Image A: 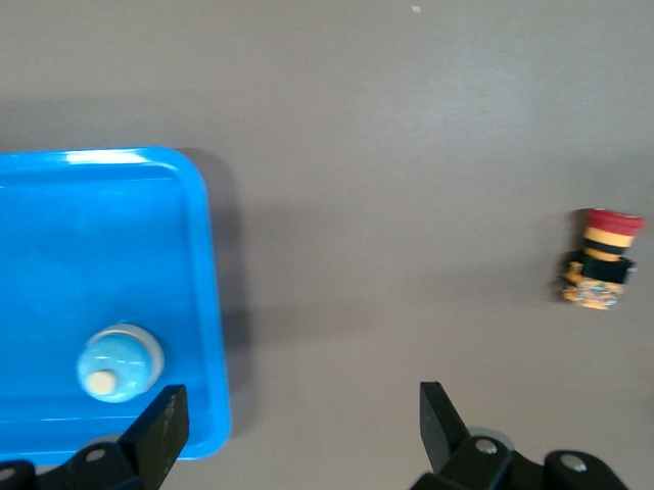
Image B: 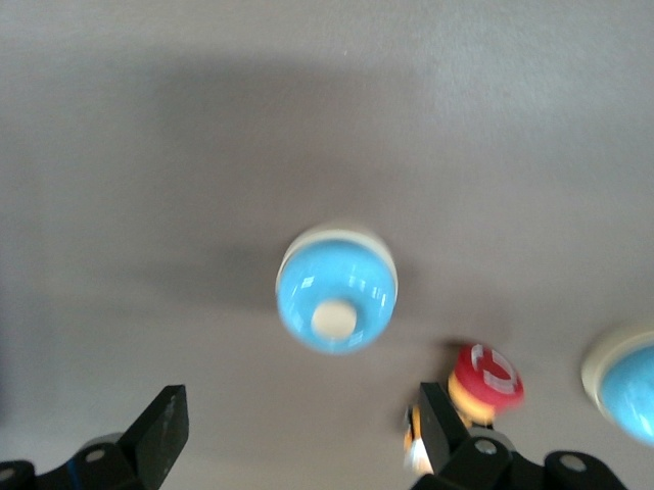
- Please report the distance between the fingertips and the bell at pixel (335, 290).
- 1.8 in
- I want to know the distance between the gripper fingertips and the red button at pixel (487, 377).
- 4.0 in
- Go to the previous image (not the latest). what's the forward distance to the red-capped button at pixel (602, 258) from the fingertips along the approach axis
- 5.7 in
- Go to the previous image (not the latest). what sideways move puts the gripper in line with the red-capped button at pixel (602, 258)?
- right: 8.9 in
